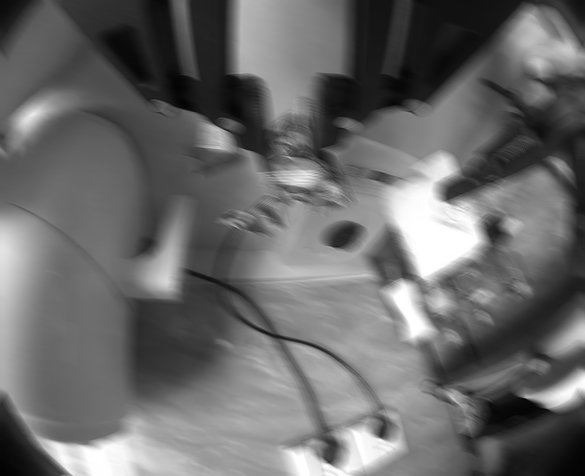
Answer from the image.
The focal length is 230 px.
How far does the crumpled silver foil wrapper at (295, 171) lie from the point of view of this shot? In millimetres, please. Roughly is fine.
The depth at the crumpled silver foil wrapper at (295, 171) is 119 mm.
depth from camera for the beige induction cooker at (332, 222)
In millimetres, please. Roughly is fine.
From the viewpoint of this photo, the beige induction cooker at (332, 222) is 300 mm away.
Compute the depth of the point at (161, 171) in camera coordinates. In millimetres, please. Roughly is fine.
From the lens, the point at (161, 171) is about 210 mm away.
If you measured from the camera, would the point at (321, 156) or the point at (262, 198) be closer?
Looking at the point at (321, 156) and the point at (262, 198), what sits nearer the lens is the point at (321, 156).
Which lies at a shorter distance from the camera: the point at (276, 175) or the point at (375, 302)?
In this photo, of the point at (276, 175) and the point at (375, 302), the one closer to the camera is the point at (276, 175).
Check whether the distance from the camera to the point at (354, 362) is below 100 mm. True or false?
False
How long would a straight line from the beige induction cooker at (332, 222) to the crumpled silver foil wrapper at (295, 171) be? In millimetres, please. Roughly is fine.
Going straight from the beige induction cooker at (332, 222) to the crumpled silver foil wrapper at (295, 171) covers 190 mm.
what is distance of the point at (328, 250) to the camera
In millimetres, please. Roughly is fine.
The camera is separated from the point at (328, 250) by 351 mm.
